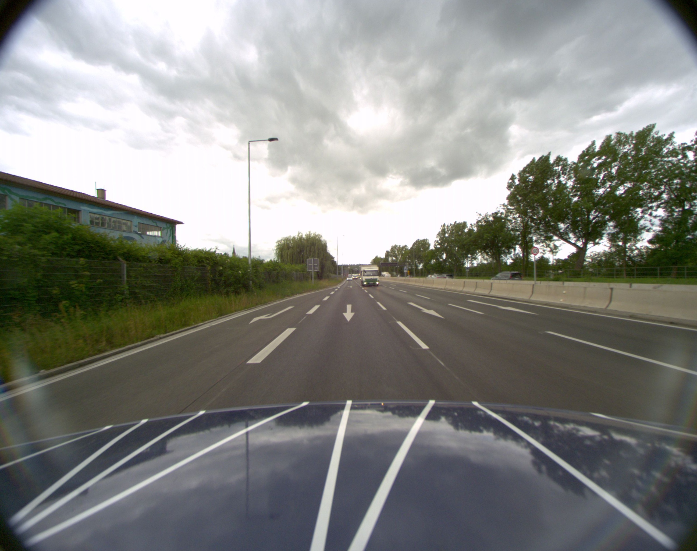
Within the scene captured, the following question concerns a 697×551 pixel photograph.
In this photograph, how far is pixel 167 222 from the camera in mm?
29658

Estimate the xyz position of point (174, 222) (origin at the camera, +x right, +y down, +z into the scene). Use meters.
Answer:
(-21.62, -6.84, 30.16)

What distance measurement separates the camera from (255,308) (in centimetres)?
1399

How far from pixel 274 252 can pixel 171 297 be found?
140 feet

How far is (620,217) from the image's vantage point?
34.0m

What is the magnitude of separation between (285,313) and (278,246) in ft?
142

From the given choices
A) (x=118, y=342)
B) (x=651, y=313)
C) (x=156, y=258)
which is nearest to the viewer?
(x=118, y=342)

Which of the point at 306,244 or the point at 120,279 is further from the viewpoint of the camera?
the point at 306,244

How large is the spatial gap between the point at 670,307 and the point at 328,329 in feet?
31.5

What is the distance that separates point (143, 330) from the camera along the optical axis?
281 inches

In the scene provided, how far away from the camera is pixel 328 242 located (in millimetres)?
53874

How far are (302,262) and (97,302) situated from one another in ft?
146

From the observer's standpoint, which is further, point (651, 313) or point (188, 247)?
point (188, 247)

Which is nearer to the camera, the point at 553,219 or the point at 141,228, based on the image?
the point at 141,228

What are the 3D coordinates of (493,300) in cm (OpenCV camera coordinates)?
(796, 122, 1358)

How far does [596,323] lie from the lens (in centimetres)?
725

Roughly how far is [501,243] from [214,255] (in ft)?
140

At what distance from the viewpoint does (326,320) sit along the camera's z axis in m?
9.44

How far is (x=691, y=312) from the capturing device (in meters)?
6.32

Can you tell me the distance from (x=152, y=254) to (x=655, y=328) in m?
17.5

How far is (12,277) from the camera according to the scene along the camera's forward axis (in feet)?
18.8

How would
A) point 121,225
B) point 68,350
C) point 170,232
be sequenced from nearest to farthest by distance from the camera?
1. point 68,350
2. point 121,225
3. point 170,232

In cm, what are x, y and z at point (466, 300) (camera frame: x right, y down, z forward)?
(664, 128, 1390)
